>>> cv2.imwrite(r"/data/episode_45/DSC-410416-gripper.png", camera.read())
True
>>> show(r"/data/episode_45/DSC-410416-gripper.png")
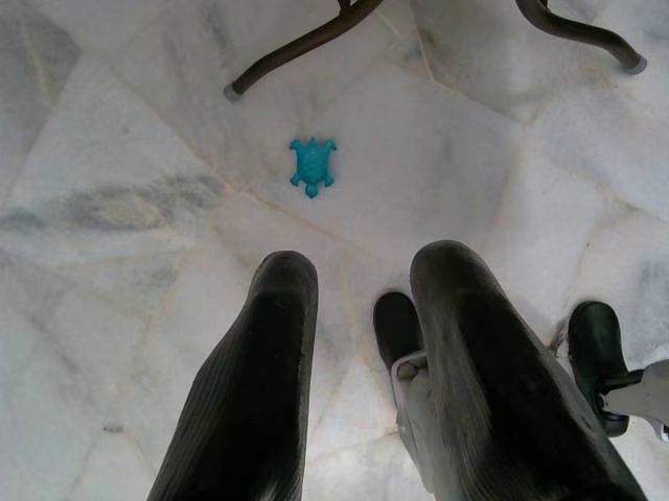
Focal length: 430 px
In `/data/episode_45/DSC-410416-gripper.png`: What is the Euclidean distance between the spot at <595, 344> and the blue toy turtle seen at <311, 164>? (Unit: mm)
490 mm
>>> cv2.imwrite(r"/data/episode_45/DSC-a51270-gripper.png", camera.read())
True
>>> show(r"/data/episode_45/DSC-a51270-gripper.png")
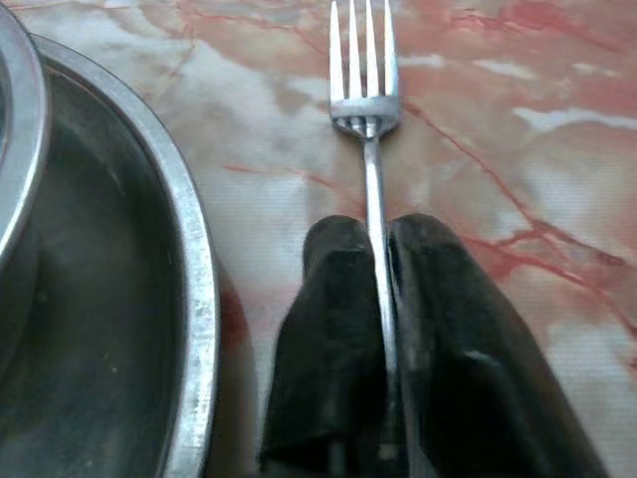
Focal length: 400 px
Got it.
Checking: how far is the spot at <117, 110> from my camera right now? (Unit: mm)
93 mm
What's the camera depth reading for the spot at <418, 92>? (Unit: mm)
142 mm
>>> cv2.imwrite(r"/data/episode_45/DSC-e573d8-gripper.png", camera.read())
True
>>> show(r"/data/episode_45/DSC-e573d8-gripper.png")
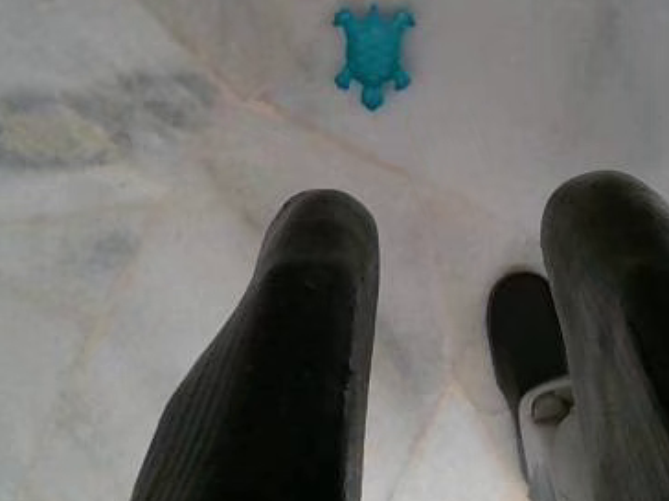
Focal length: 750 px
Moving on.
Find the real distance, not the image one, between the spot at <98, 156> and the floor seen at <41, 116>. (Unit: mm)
66 mm
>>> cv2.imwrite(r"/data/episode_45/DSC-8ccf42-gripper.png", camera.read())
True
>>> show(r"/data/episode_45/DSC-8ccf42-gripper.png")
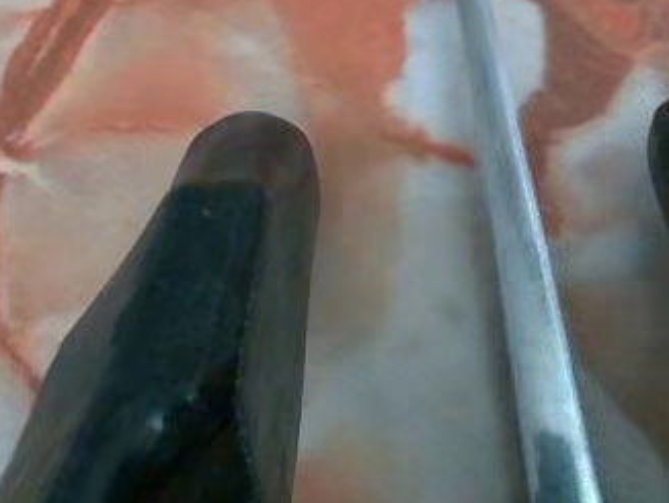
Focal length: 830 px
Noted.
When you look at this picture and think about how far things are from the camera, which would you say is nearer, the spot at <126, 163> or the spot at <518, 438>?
The spot at <518, 438>
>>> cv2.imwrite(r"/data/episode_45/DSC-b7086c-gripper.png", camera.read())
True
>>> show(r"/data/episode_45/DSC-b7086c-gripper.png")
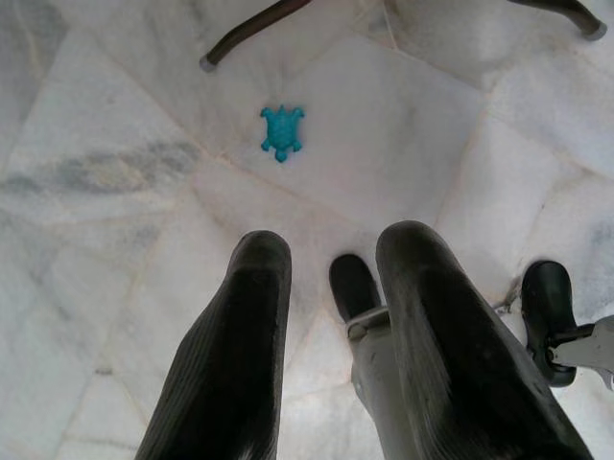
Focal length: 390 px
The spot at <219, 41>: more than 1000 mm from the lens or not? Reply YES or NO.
NO
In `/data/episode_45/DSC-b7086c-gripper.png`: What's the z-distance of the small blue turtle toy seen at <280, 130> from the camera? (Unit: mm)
645 mm
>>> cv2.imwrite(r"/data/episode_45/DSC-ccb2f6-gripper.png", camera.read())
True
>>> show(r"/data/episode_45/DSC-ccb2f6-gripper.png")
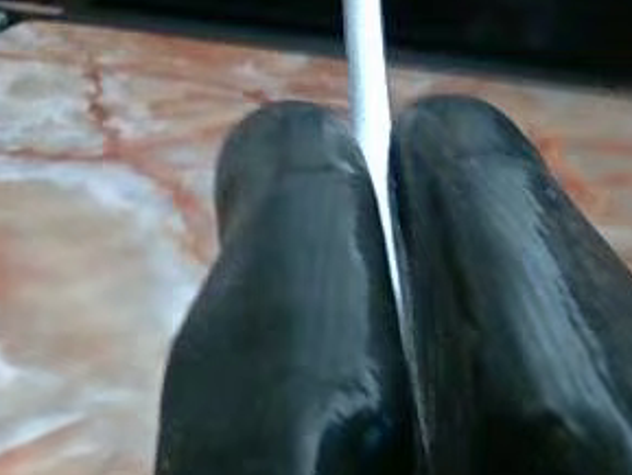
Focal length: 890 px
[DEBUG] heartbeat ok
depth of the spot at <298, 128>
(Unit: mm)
89 mm
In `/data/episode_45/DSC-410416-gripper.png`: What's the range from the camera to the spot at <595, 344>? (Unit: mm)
618 mm
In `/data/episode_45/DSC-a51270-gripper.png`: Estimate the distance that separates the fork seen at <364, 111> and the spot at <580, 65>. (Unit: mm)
97 mm
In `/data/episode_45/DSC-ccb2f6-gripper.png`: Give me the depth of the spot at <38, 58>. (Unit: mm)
758 mm
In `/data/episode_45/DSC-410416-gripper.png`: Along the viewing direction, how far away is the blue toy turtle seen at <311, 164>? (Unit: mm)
658 mm
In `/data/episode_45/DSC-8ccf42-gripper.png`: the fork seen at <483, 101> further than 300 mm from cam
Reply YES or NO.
NO
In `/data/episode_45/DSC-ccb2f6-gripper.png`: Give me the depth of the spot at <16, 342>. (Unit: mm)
368 mm
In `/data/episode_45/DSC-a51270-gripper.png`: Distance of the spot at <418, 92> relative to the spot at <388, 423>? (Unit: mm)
112 mm
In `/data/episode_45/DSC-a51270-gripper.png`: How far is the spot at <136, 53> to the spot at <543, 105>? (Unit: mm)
156 mm
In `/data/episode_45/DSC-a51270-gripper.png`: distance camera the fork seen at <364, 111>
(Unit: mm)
132 mm
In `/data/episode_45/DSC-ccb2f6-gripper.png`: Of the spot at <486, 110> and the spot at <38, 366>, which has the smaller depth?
The spot at <486, 110>
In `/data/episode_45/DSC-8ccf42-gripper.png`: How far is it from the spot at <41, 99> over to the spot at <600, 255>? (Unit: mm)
87 mm
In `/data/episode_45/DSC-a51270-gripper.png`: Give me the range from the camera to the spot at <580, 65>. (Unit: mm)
158 mm
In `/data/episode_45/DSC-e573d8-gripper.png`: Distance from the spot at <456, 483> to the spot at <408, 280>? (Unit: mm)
178 mm
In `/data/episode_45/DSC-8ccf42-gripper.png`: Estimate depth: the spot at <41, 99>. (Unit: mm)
130 mm
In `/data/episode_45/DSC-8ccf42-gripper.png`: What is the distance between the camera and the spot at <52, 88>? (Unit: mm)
130 mm
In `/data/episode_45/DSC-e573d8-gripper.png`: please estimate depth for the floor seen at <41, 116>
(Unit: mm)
715 mm
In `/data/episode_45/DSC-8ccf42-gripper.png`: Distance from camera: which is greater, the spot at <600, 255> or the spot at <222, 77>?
The spot at <222, 77>
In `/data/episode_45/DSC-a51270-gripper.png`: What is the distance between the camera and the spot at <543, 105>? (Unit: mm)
144 mm
